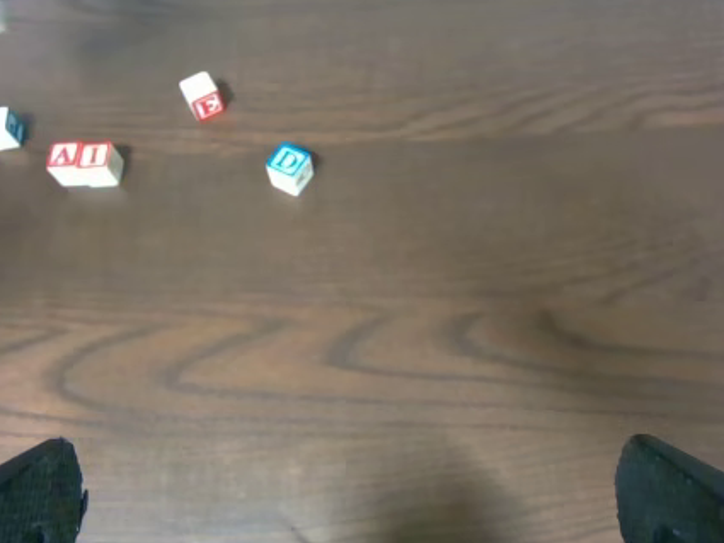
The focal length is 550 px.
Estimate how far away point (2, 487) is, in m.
0.078
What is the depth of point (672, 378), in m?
0.416
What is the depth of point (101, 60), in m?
0.609
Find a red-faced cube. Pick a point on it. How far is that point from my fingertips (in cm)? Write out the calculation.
Where the fingertips would meet: pixel (339, 481), depth ≈ 9.5 cm
Red-faced cube: pixel (203, 99), depth ≈ 54.1 cm
Ahead = object depth - fingertip depth = 54.1 - 9.5 = 44.6 cm
Right of the fingertips ≈ -13.4 cm
Down from the fingertips ≈ -21.0 cm
Distance = √(ahead² + right² + down²) = √(44.6² + (-13.4)² + (-21.0)²) = 51.1 cm
